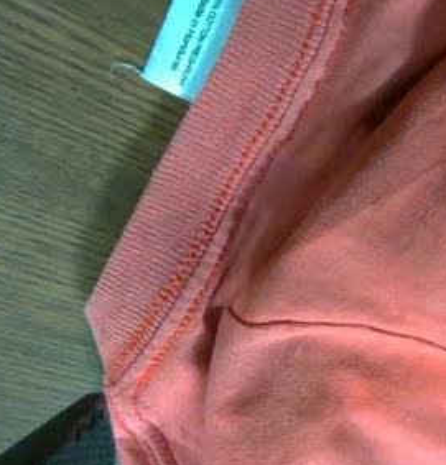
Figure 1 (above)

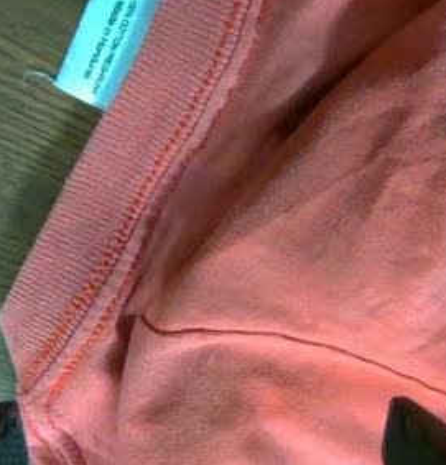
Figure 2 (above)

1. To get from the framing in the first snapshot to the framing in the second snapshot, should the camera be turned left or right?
right
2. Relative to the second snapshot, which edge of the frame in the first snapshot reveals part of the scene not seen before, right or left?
left
